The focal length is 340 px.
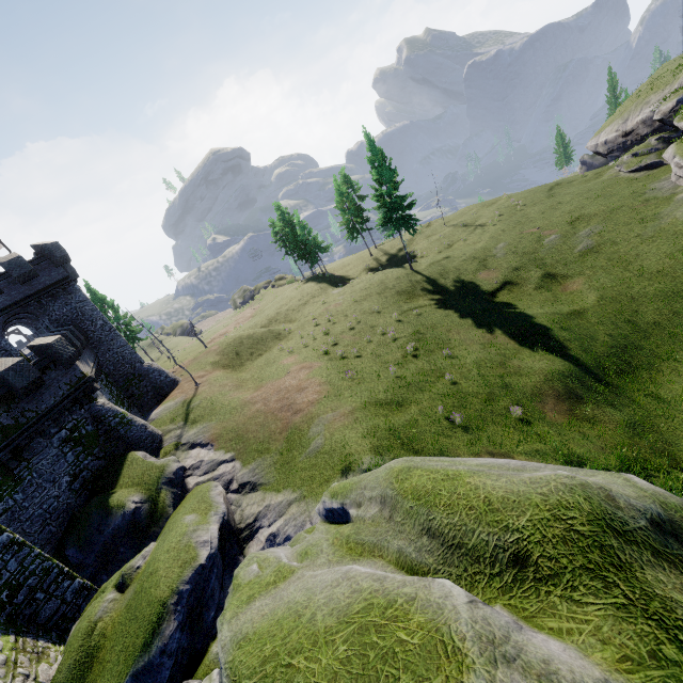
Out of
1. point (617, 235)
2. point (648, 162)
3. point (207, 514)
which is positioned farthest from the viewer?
point (648, 162)

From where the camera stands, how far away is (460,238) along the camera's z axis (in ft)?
146

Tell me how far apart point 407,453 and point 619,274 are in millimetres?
23516

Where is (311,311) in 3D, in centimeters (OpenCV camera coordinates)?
(-362, -362, 4066)

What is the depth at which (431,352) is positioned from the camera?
2544cm

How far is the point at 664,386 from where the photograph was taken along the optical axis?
63.1 feet

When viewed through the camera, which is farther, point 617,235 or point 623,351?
point 617,235

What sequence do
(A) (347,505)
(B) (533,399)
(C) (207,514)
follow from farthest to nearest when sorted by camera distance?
(B) (533,399) > (C) (207,514) > (A) (347,505)

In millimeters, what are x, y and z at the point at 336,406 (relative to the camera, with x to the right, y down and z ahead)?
(-279, 3752, 19844)

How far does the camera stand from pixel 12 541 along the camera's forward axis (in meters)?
13.7

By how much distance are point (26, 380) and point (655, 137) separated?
57.8m

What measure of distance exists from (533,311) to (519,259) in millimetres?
8597

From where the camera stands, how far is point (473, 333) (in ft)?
87.5

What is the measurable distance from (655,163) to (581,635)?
4862cm

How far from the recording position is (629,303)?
79.3 feet

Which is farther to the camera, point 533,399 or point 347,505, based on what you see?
point 533,399

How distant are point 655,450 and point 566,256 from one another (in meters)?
20.1

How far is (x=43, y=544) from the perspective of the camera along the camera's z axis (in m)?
18.5

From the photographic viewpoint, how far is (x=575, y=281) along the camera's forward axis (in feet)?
92.7

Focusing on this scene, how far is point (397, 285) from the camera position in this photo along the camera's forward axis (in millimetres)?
37625

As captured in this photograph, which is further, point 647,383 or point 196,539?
point 647,383

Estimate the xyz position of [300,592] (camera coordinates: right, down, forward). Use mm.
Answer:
(-347, 2124, 2887)

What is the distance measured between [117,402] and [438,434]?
25.3m
